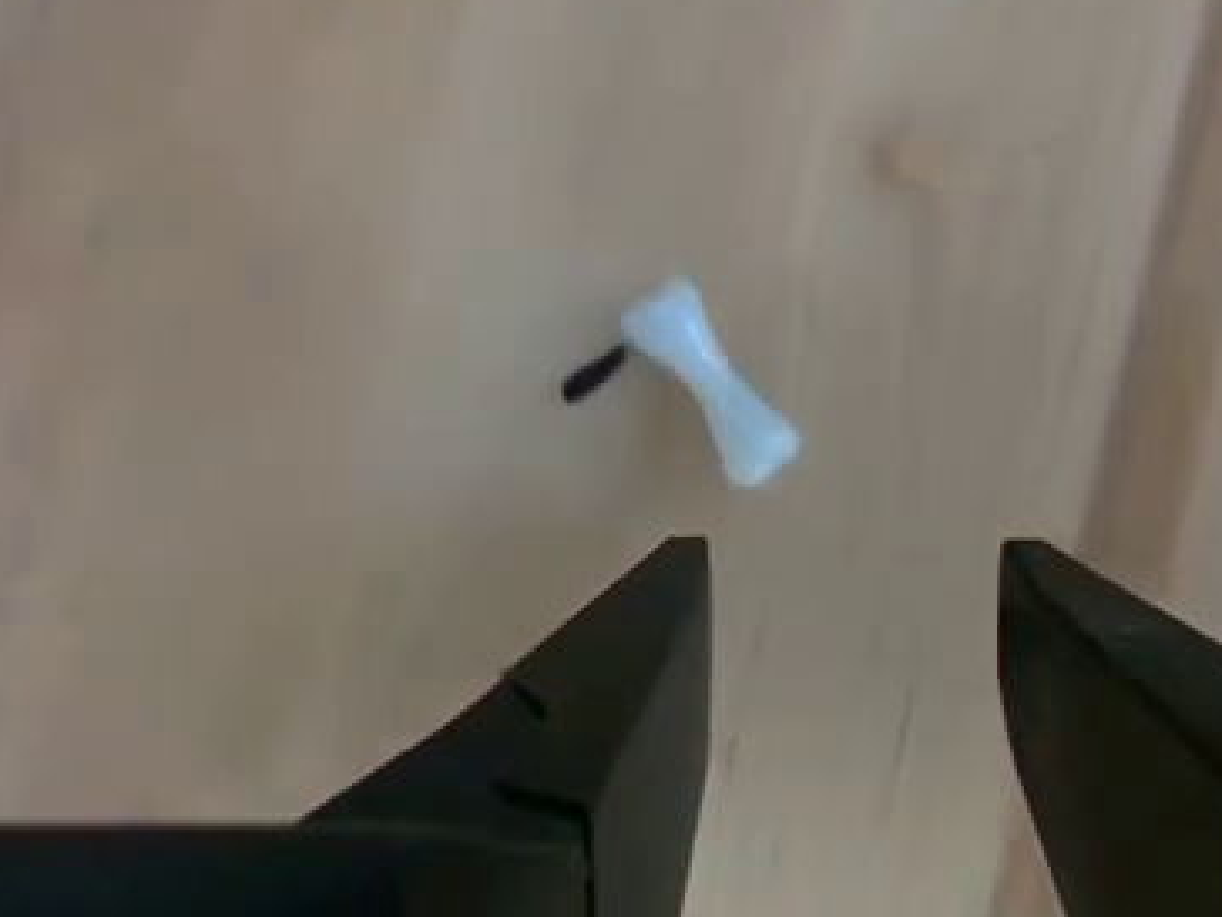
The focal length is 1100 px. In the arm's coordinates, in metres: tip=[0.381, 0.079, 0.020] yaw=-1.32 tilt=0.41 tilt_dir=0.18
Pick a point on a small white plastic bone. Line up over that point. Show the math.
Small white plastic bone: pixel (713, 381)
Spot straight below the gripper: (857, 582)
Error right in the picture ≈ -0.017 m
Error up in the picture ≈ 0.024 m
Picture right, in the arm's axes = (cos(yaw), sin(yaw)) = (cos(-1.32), sin(-1.32)) = (0.248, -0.969)
Picture up, in the arm's axes = (-sin(yaw), cos(yaw)) = (0.969, 0.248)
Move = error right * picture right + error up * picture up = -0.017 * (0.248, -0.969) + 0.024 * (0.969, 0.248) = (0.019, 0.022) m
New position = tip + move = (0.381, 0.079) + (0.019, 0.022) = (0.400, 0.101) m
Length of the move = sqrt(0.019^2 + 0.022^2) = 0.029 m
Lined up before the move (within 0.02 m)? 0.029 >= 0.02, so no
